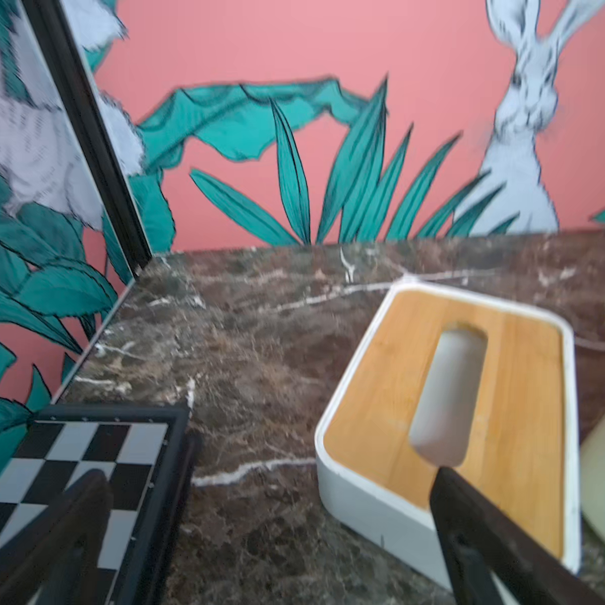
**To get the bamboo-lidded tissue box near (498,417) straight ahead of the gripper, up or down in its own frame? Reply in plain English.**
Shift down.

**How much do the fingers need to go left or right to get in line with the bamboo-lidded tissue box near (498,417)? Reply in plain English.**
Looks like 135 millimeters to the right.

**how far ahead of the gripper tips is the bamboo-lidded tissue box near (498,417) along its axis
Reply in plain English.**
Looks like 84 millimeters.

